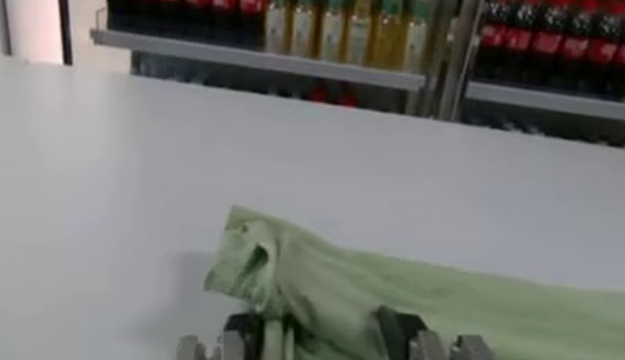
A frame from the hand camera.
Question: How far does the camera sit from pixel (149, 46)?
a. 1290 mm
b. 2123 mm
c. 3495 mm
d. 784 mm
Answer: a

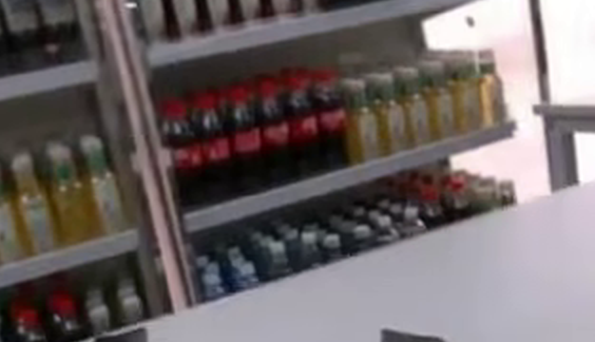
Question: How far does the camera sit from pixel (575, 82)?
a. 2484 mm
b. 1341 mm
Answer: a

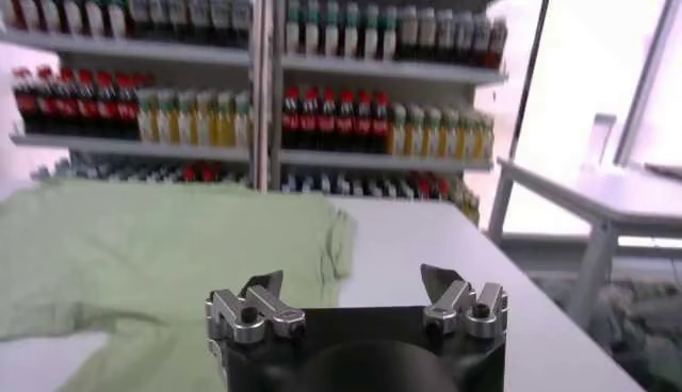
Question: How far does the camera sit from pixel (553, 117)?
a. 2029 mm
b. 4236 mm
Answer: a

